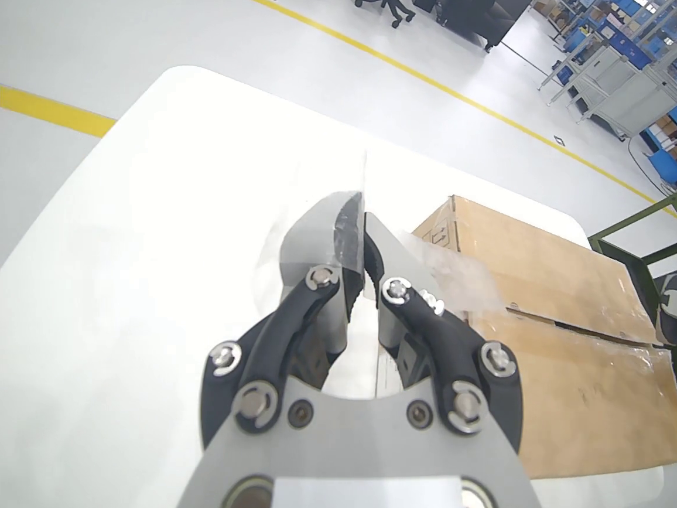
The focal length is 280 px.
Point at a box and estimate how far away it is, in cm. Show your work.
Position in the image: (598, 387)
Edges: (505, 216), (625, 470)
Apparent size = √((625 − 505)² + (470 − 216)²) = 281 px
Actual size ≈ 25.8 cm
Distance from the camera = focal length × actual size ÷ apparent size = 280 × 25.8 ÷ 281 = 25.7 cm
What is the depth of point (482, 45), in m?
3.49
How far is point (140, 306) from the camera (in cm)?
28.1
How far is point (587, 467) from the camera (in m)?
0.20
